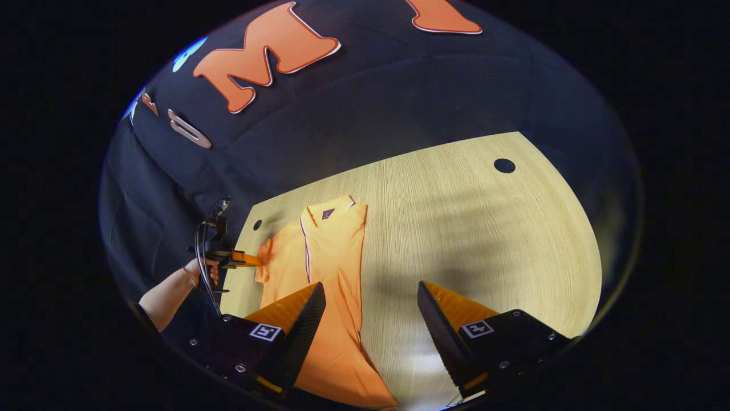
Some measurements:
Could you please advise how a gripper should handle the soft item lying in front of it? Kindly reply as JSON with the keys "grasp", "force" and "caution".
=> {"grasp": "pinch the fabric at an edge or corner", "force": "gentle but firm enough not to slip", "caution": "move slowly to avoid wrinkling or snagging the cloth"}
Say the depth of the pale wood-grain table at column 484, row 228.
=> 26.5 centimeters
I'd like the distance from the camera to the spot at pixel column 486, row 144.
=> 37.2 centimeters
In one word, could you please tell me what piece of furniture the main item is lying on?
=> Table
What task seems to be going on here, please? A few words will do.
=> Folding or arranging an orange shirt
Looking at this photo, what's the depth of the spot at pixel column 315, row 194?
=> 55.7 centimeters
